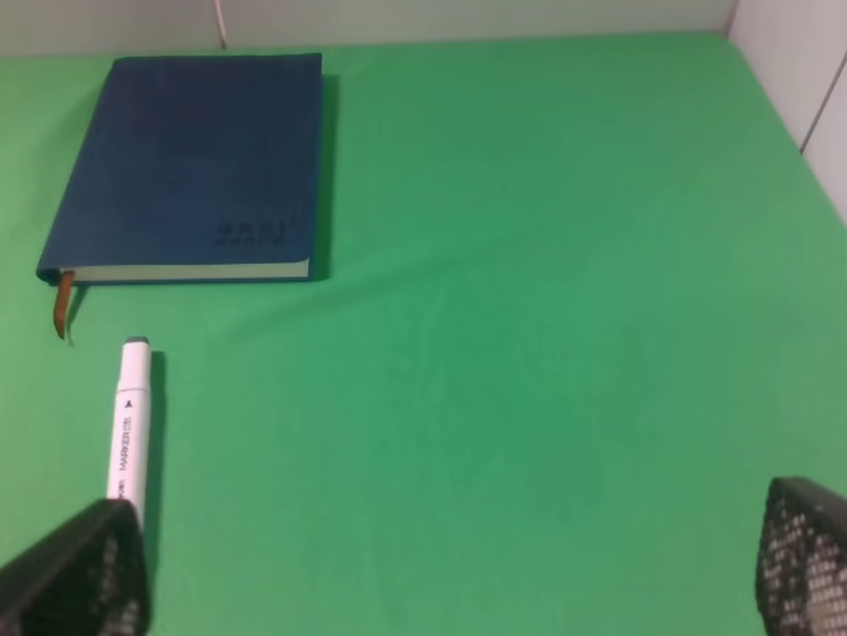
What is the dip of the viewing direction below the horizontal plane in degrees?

50

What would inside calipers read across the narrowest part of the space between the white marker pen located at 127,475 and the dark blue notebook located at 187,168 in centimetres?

5

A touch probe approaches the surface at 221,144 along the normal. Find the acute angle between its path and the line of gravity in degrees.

1

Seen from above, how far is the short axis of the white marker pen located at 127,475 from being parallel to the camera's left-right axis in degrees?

9

